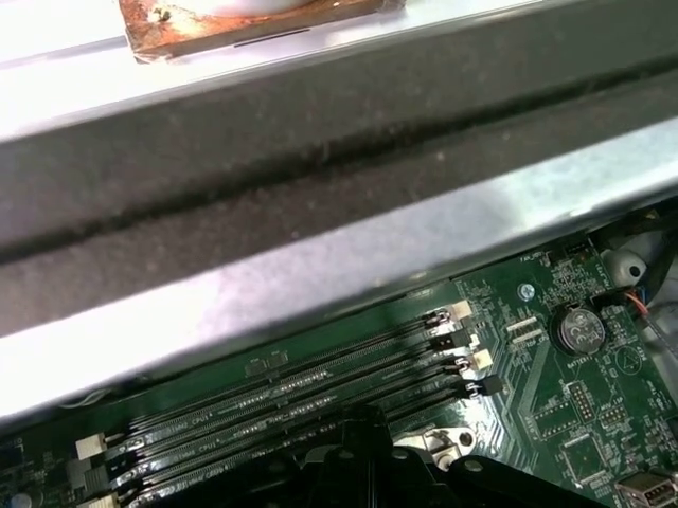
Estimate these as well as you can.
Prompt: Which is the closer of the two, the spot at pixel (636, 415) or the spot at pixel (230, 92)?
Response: The spot at pixel (230, 92).

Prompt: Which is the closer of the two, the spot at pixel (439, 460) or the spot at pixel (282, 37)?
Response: The spot at pixel (439, 460).

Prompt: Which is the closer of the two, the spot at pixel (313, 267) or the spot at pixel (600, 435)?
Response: The spot at pixel (313, 267).

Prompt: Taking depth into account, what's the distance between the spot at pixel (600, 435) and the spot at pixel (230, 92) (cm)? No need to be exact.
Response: 21 centimetres.

